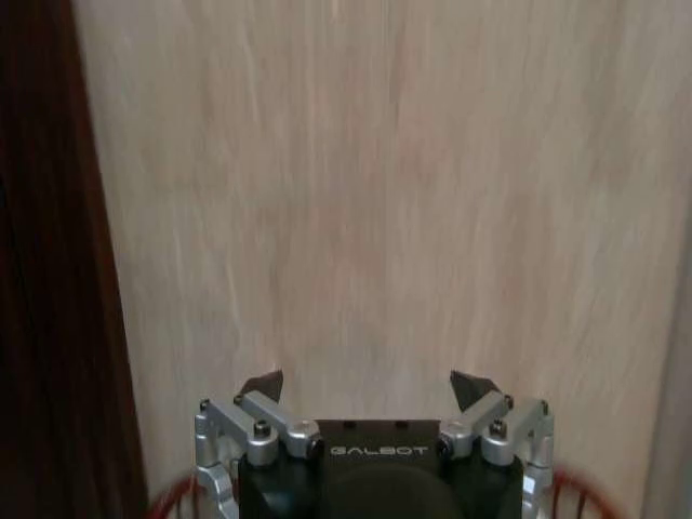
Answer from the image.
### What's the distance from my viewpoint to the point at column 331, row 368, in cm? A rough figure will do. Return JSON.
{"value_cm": 34}

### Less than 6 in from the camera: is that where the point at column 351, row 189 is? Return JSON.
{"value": false}

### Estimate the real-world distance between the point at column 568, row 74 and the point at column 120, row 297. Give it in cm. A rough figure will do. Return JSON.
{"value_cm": 42}

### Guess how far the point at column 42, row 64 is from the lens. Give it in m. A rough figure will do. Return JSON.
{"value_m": 0.26}

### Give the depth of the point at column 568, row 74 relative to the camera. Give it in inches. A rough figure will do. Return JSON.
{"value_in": 11}

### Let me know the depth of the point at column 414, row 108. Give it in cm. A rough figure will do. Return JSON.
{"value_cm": 29}

